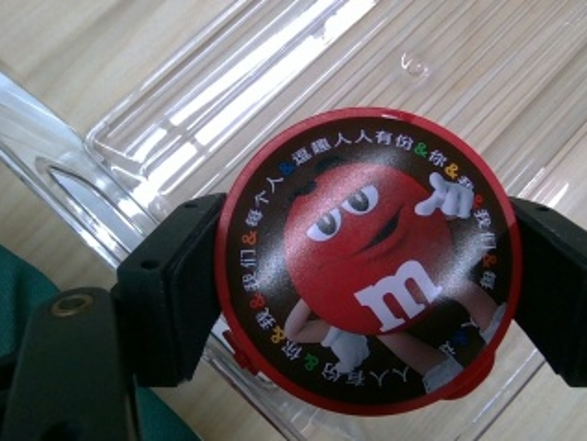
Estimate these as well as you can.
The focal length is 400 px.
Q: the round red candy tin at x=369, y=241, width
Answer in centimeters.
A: roughly 6.2 cm
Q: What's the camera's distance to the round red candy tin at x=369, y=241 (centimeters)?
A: roughly 8.1 cm
